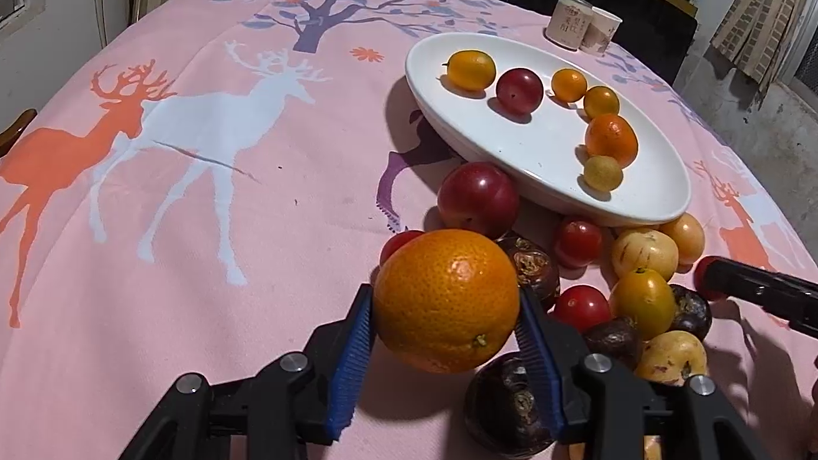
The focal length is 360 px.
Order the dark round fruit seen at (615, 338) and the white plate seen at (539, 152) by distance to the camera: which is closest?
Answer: The dark round fruit.
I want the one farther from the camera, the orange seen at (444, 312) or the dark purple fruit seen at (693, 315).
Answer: The dark purple fruit.
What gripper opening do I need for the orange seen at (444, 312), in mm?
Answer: Approximately 44 millimetres.
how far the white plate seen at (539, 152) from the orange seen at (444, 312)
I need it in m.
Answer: Approximately 0.191 metres.
